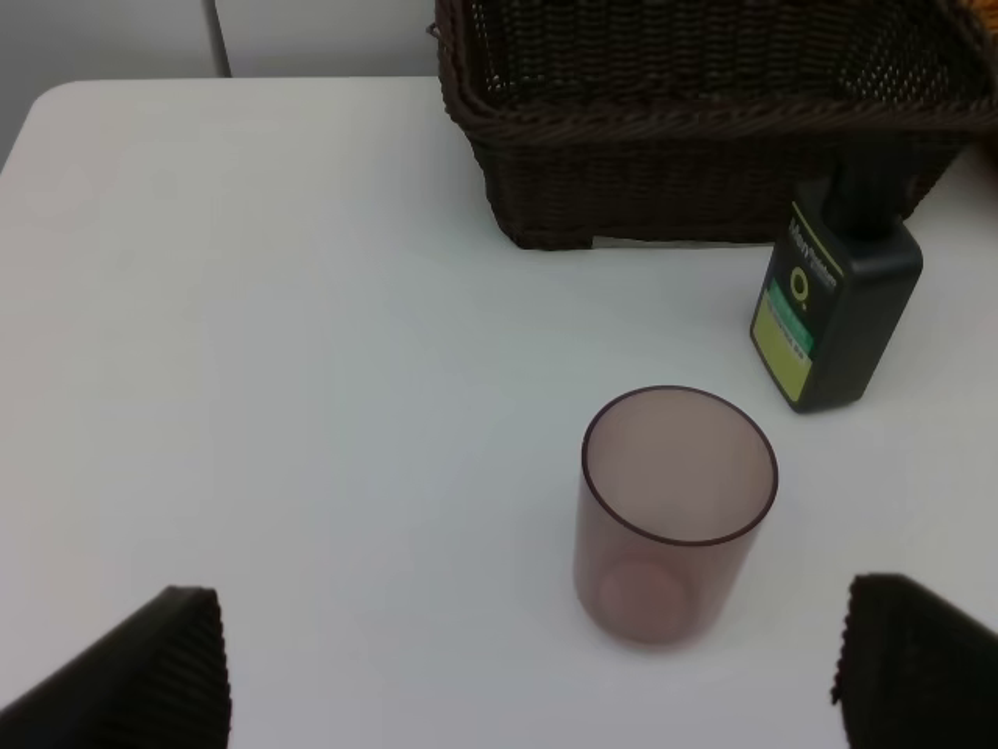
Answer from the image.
Which word, right or left, makes 'the bottle near [844, 272] is not to the ___ of the gripper' true from the camera's view?
left
The cup would fall on which page of a book spread, right or left, if the image is printed mirrored?
left
To keep a tool well away from the cup, on which side of the bottle near [844, 272] should it wait, left or right in the image?
right
